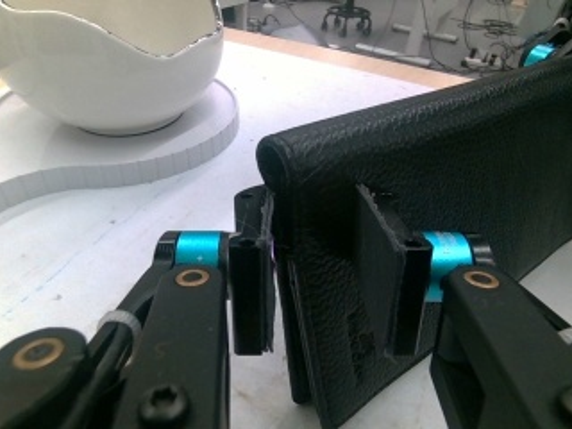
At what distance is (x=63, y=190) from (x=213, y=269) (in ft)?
0.60

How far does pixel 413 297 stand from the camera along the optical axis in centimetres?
7.4

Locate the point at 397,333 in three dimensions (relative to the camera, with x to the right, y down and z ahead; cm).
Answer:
(2.2, 2.3, 7.7)

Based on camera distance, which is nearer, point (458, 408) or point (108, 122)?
point (458, 408)

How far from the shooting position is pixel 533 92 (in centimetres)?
14.5

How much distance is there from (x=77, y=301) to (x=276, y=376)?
0.09 meters

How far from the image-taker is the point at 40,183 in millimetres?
209

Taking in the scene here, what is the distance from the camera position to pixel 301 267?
96 mm

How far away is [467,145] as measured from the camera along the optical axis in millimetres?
125

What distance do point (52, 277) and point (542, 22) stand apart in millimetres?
3143

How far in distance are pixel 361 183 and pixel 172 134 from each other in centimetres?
17.9

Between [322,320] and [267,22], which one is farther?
[267,22]

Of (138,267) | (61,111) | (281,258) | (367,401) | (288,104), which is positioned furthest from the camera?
(288,104)

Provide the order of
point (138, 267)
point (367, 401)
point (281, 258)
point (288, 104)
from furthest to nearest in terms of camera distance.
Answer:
point (288, 104)
point (138, 267)
point (367, 401)
point (281, 258)

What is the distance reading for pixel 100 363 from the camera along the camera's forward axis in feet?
0.19

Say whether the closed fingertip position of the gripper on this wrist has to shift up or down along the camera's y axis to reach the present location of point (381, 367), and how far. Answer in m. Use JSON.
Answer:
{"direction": "down", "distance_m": 0.040}

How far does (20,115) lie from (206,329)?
0.885 feet

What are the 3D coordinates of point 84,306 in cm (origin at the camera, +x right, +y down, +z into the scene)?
(-8.3, 3.8, 15.8)

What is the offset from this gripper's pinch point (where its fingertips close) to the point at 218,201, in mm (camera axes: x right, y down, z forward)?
(-45, -15, 105)

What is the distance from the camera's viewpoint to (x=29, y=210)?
0.20m

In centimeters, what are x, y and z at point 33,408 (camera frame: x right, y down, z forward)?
(-3.0, 2.3, 4.5)

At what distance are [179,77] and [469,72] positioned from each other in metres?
2.52

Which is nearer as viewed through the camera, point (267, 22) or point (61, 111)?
point (61, 111)

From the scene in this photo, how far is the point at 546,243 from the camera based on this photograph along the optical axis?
0.607 ft

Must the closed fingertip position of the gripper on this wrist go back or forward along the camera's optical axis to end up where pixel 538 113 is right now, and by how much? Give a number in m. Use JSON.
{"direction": "forward", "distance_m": 0.036}

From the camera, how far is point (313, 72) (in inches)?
15.44

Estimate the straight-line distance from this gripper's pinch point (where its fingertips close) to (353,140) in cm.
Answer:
3.2
